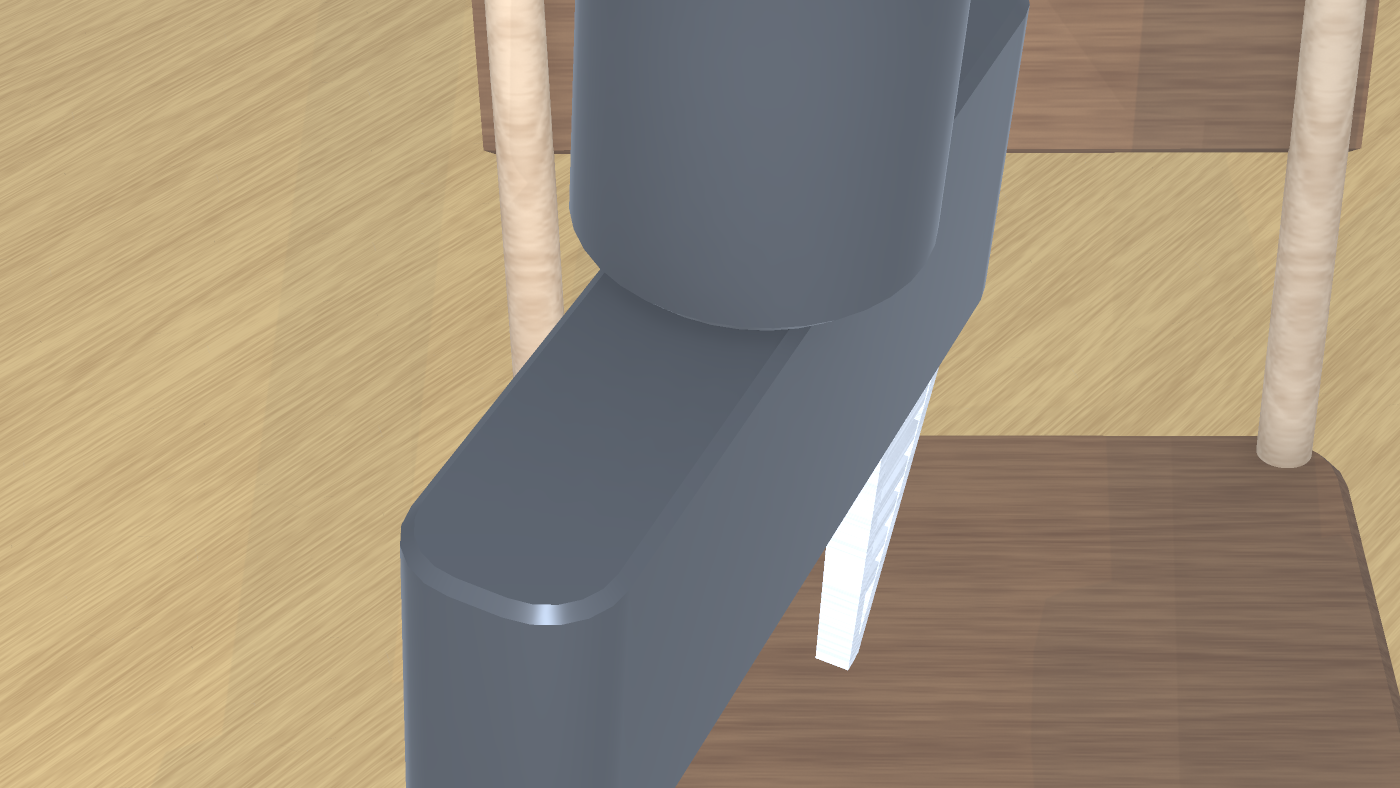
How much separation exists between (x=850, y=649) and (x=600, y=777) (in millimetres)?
158

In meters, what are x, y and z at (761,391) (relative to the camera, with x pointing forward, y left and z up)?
(0.338, -0.007, 0.000)

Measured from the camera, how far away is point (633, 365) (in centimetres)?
33.8

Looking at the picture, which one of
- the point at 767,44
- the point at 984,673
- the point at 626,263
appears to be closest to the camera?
the point at 767,44

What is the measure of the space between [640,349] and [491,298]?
2.114m

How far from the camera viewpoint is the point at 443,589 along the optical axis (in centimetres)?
31.1

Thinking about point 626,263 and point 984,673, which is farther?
point 984,673

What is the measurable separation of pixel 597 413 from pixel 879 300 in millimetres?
38

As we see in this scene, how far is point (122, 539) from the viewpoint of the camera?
217.9cm

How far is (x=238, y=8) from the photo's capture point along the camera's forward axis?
9.542 ft

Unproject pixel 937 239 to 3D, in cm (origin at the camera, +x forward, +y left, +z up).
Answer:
(39.5, -3.3, 2.1)

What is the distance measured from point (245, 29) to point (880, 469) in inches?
98.14

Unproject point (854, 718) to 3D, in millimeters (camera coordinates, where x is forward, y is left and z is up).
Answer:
(1297, -71, -148)

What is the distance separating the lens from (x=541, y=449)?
0.327 m

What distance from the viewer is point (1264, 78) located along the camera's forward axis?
133.4 centimetres

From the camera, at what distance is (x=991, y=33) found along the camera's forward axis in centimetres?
39.3

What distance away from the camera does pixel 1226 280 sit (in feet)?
8.005

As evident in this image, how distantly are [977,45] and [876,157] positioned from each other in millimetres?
69

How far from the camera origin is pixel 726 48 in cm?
31.3

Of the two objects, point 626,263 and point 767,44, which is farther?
point 626,263

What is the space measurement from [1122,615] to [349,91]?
5.108ft

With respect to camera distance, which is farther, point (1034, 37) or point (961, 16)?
point (1034, 37)

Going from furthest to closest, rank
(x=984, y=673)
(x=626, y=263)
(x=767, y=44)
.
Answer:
(x=984, y=673) > (x=626, y=263) > (x=767, y=44)
